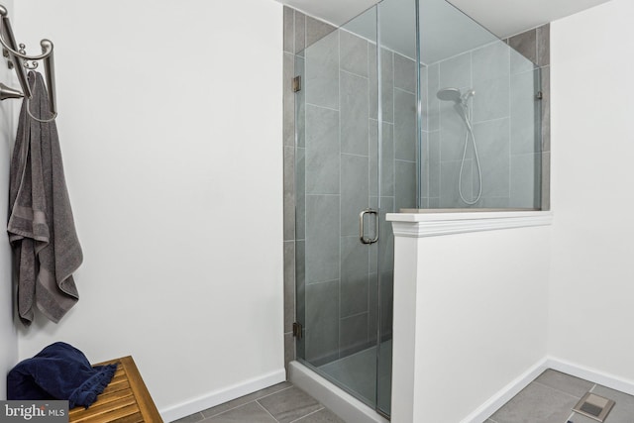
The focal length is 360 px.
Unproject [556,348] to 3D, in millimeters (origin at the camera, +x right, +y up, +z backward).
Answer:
(1616, -924, -2412)

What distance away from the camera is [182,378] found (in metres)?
1.86

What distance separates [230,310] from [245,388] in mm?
474

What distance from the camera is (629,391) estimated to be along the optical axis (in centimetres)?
211

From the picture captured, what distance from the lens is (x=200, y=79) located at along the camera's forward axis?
1.88 metres

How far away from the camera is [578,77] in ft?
7.50

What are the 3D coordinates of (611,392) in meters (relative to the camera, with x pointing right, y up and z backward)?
(1.75, -1.08, -2.12)

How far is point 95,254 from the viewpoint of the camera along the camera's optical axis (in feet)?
5.26

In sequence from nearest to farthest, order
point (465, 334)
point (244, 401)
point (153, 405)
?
point (153, 405) < point (465, 334) < point (244, 401)

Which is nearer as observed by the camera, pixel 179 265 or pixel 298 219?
pixel 179 265

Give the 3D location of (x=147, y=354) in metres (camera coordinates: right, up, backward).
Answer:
(-0.83, -0.70, -1.75)

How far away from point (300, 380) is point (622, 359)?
6.39 ft

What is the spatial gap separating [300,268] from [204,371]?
79cm

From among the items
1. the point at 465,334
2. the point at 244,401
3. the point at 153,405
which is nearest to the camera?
the point at 153,405

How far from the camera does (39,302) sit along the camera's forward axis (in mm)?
1389

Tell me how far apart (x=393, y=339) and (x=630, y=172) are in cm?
180

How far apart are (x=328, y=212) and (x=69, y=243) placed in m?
1.24

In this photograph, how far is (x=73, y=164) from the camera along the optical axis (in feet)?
5.08

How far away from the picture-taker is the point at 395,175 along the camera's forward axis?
1.65m

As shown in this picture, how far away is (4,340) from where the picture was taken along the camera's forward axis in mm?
1113

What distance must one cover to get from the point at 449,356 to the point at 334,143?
1214mm

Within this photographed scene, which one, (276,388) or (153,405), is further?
(276,388)
